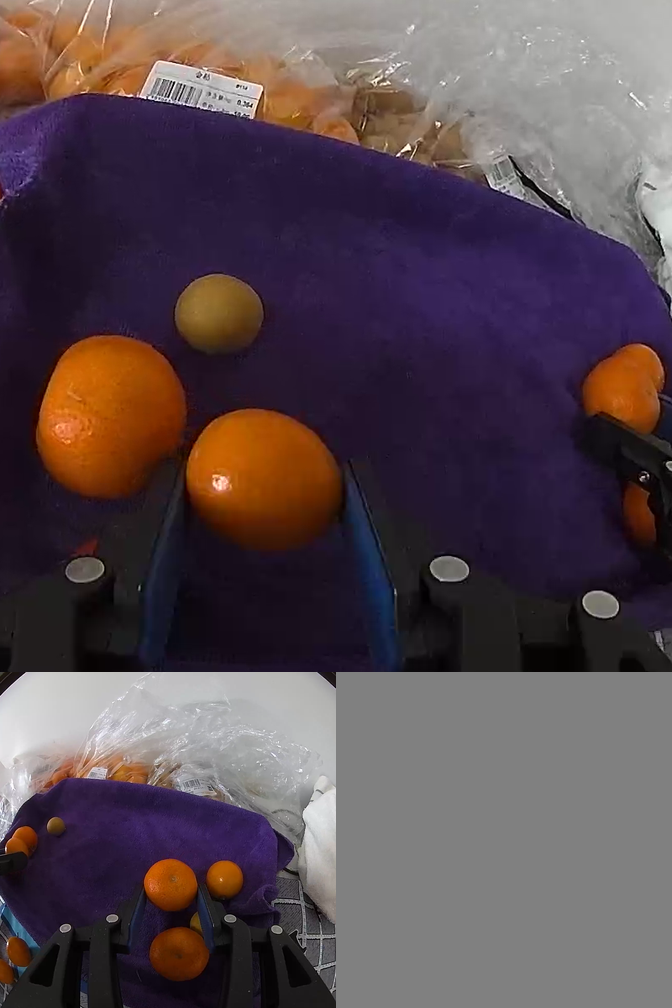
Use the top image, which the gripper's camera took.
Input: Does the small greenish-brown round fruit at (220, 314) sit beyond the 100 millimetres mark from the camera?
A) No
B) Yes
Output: B)
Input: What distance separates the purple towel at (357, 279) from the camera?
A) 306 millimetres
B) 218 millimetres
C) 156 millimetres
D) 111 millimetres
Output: B)
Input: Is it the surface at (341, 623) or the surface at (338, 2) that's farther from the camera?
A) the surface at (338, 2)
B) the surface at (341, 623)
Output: A)
